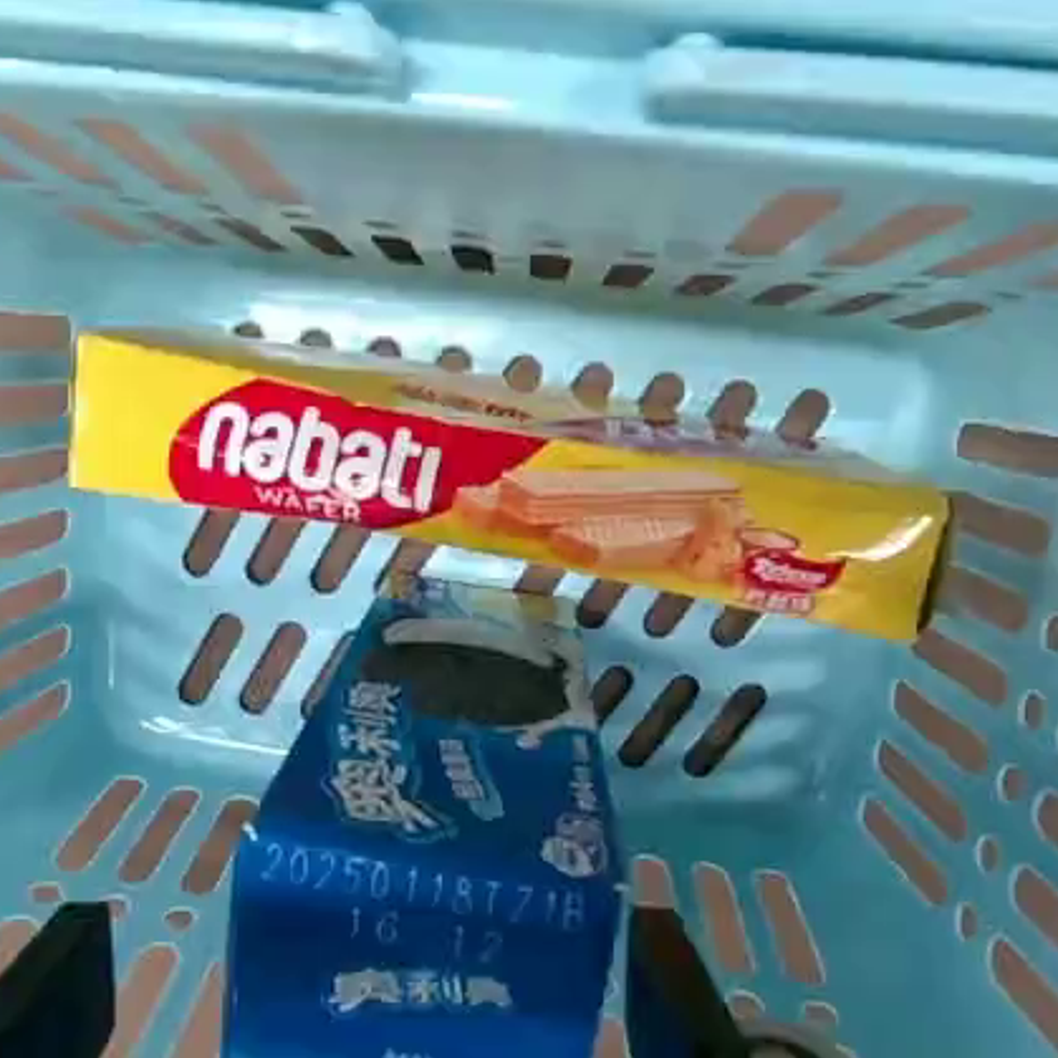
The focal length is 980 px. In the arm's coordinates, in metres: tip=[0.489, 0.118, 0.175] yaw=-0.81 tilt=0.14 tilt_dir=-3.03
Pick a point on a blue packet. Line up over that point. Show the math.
Blue packet: pixel (433, 879)
Where the gripper would land: (374, 930)
Offset right in the picture ≈ 0.008 m
Offset up in the picture ≈ 0.009 m
Picture right, in the arm's axes = (cos(yaw), sin(yaw)) = (cos(-0.81), sin(-0.81)) = (0.689, -0.724)
Picture up, in the arm's axes = (-sin(yaw), cos(yaw)) = (0.724, 0.689)
Move = offset right × picture right + offset up × picture up = 0.008 × (0.689, -0.724) + 0.009 × (0.724, 0.689) = (0.012, 0.000) m
Goal = tip + move = (0.489, 0.118) + (0.012, 0.000) = (0.501, 0.118) m
Distance to move = √(0.012² + 0.000²) = 0.012 m
Lined up before moving (within 0.02 m)? 0.012 < 0.02, so yes
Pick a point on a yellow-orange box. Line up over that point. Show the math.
Yellow-orange box: pixel (501, 483)
Where the gripper would land: (374, 930)
Offset right in the picture ≈ 0.017 m
Offset up in the picture ≈ 0.063 m
Picture right, in the arm's axes = (cos(yaw), sin(yaw)) = (cos(-0.81), sin(-0.81)) = (0.689, -0.724)
Picture up, in the arm's axes = (-sin(yaw), cos(yaw)) = (0.724, 0.689)
Move = offset right × picture right + offset up × picture up = 0.017 × (0.689, -0.724) + 0.063 × (0.724, 0.689) = (0.057, 0.031) m
Goal = tip + move = (0.489, 0.118) + (0.057, 0.031) = (0.546, 0.149) m
Distance to move = √(0.057² + 0.031²) = 0.065 m
Lined up before moving (within 0.02 m)? 0.065 ≥ 0.02, so no
